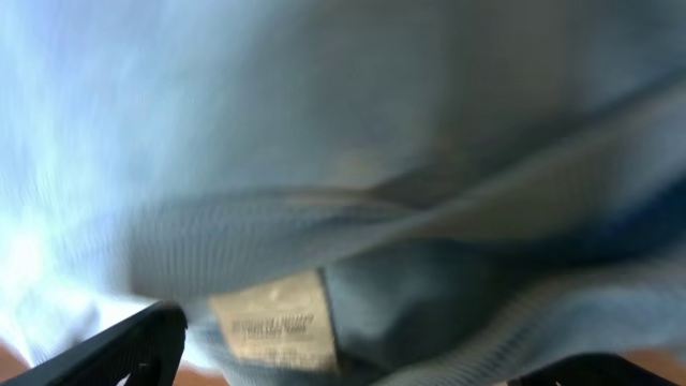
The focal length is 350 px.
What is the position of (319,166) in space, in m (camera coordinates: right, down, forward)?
(-0.005, -0.007, 0.096)

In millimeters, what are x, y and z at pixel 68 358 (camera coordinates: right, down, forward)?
(-48, 30, 61)

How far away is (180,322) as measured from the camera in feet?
0.31

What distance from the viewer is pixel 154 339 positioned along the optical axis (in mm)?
80

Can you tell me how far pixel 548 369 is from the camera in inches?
2.91

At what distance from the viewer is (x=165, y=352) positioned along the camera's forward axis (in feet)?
0.28

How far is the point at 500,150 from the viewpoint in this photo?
82mm

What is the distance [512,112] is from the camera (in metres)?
0.08

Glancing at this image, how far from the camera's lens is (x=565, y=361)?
0.220 feet

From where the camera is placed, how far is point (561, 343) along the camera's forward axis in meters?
0.07

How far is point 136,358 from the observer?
0.07m
